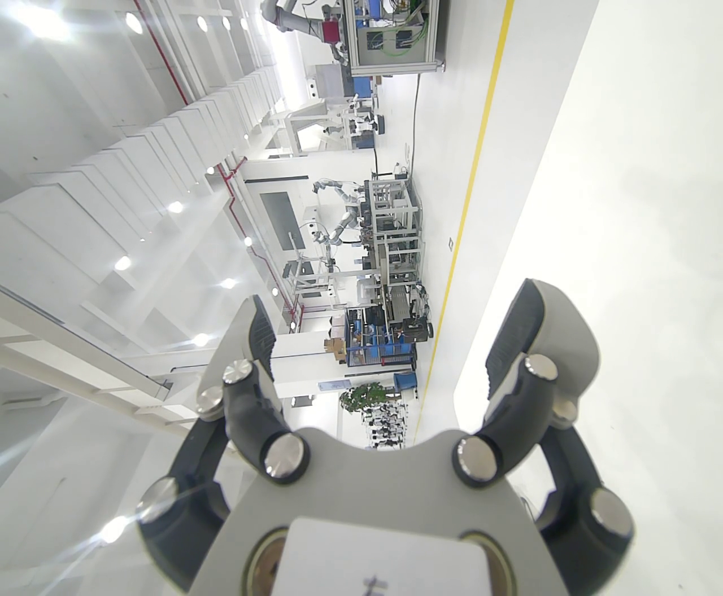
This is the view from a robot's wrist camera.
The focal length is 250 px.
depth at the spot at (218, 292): 549.0 centimeters
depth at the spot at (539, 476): 37.7 centimeters
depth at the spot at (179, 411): 452.6 centimeters
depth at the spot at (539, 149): 127.6 centimeters
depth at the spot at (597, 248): 24.4 centimeters
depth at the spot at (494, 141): 169.1 centimeters
